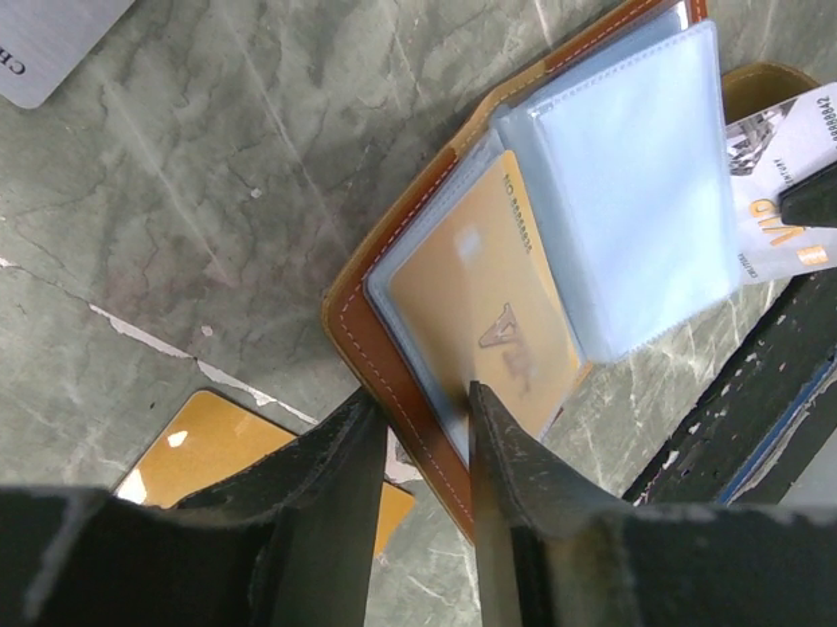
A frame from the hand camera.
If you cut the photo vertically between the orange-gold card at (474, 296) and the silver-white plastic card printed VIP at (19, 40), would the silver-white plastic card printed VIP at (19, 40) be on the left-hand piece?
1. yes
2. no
1
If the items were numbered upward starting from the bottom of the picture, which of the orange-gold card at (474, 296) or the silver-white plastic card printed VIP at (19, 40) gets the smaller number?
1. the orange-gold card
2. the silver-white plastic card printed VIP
1
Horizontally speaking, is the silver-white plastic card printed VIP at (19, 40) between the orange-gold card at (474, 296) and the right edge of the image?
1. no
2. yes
1
